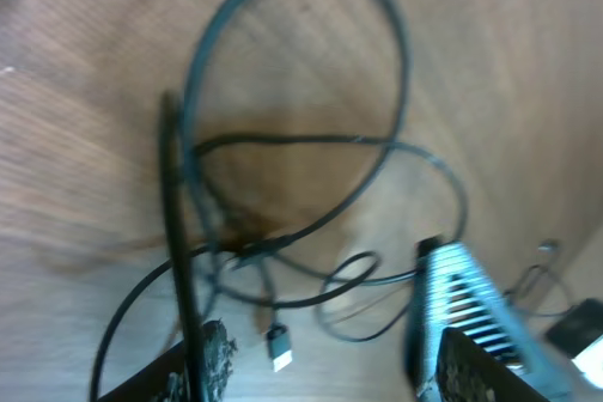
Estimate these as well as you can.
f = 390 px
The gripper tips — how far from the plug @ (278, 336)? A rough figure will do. Approximately 17 centimeters.
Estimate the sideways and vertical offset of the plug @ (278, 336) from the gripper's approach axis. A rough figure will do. 4 centimeters left and 12 centimeters down.
